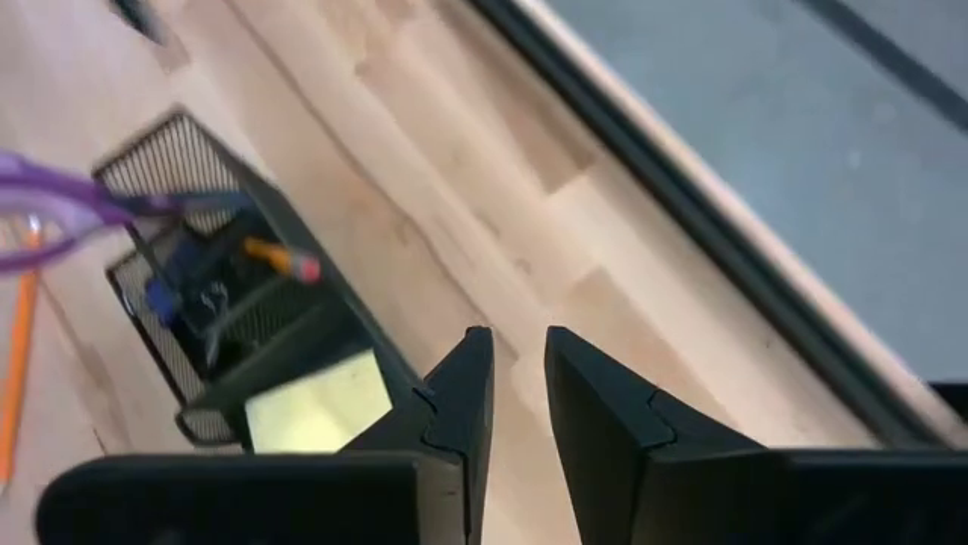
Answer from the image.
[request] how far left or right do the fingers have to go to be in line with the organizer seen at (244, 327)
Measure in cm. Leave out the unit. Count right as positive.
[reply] -14.9
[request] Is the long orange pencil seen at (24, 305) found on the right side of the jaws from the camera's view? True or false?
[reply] false
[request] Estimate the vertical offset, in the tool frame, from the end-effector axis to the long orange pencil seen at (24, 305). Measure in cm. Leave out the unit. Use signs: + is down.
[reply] 7.6
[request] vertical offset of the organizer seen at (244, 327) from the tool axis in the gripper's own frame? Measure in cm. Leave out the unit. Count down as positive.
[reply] 7.5
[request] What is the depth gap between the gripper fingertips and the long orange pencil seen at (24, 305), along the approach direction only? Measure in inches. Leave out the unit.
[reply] 7.7
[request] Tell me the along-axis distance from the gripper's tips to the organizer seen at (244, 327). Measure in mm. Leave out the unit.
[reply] 161
